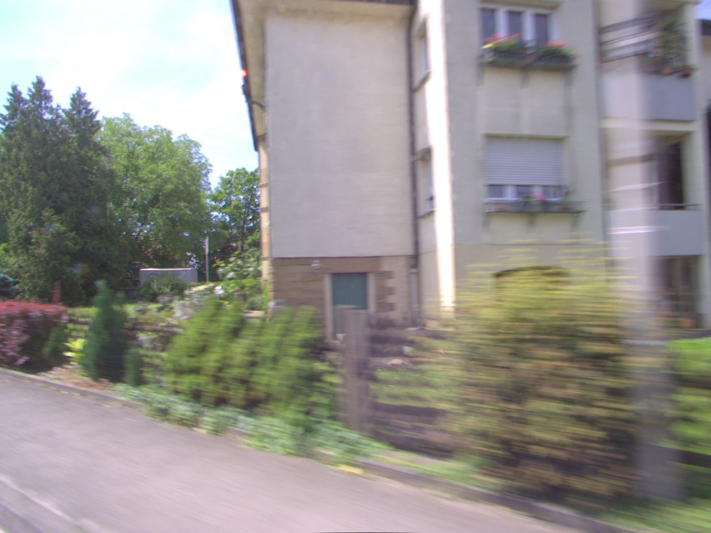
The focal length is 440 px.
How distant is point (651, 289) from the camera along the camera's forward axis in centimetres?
236

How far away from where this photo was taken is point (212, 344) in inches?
169

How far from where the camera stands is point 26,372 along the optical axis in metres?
6.43

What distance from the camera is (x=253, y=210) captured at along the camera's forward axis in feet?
151

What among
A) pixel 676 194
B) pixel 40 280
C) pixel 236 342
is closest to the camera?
pixel 236 342

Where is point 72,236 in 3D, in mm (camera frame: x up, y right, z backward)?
(1301, -12929, -20255)

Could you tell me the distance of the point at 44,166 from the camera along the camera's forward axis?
21.4 metres

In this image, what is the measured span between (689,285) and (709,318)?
832 mm

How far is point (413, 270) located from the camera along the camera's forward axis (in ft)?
35.7

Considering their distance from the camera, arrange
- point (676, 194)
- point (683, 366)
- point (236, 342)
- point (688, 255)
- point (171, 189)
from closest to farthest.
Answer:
point (236, 342) < point (683, 366) < point (688, 255) < point (676, 194) < point (171, 189)

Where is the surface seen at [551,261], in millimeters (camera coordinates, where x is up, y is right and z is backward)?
(98, 4249, -9359)

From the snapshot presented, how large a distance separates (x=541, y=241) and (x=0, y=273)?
776 inches

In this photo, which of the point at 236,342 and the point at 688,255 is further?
the point at 688,255

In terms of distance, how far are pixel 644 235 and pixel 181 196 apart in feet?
121

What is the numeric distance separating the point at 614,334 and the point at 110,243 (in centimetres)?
2580

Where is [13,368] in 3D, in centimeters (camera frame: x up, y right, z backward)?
(-146, -506, -654)

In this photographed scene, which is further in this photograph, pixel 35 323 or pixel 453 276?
pixel 453 276

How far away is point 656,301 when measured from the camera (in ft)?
7.65

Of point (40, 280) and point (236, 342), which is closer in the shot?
point (236, 342)

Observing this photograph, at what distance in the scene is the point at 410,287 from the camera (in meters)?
10.9

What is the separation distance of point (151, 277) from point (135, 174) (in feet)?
48.1

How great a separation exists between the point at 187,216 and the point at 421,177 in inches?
985

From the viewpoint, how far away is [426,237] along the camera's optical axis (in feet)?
34.4
